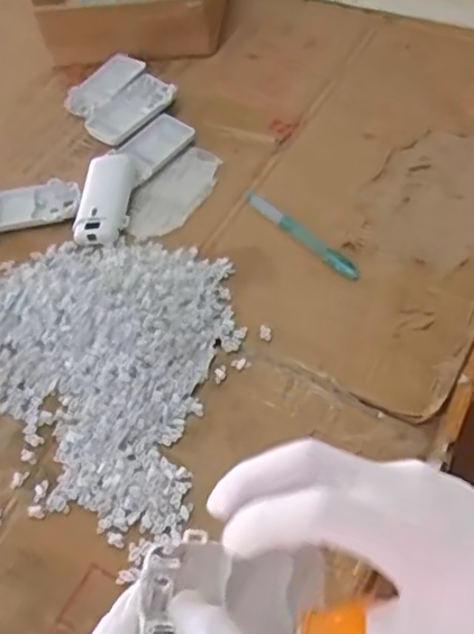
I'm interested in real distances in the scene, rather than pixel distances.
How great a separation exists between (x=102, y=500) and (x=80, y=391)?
0.08 meters

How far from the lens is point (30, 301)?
21.85 inches

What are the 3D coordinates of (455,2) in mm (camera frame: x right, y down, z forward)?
(243, -349, 752)

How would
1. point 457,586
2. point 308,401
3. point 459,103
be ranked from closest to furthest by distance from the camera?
point 457,586
point 308,401
point 459,103

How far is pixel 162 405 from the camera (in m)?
0.50

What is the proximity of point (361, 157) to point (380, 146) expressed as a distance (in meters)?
0.02

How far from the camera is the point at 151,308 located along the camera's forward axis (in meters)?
0.52

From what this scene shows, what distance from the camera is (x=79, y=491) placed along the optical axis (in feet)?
1.56

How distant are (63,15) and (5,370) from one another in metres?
0.39

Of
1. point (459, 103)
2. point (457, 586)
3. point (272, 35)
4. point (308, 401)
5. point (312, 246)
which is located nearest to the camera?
point (457, 586)

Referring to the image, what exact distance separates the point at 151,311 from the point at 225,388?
0.261 feet

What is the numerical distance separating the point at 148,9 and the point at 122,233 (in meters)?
0.26

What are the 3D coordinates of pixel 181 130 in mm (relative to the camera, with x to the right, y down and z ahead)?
(-53, -178, 660)

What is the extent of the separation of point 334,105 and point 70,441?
0.41m

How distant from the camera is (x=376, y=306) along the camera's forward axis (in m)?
0.53

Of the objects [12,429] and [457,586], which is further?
[12,429]

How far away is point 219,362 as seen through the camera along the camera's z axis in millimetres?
521

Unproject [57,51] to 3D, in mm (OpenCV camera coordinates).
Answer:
(-192, -285, 741)

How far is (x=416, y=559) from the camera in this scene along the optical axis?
286mm

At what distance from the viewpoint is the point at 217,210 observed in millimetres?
610

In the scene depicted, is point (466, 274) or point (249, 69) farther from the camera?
point (249, 69)

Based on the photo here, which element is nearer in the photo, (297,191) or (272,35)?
(297,191)

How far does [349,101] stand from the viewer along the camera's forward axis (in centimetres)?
67.7
